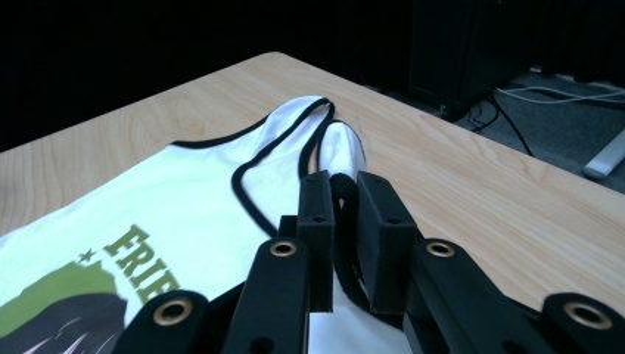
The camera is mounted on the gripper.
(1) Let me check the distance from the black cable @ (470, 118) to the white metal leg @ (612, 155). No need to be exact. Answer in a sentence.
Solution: It's about 21 in.
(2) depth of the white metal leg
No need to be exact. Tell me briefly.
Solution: 47 in or so.
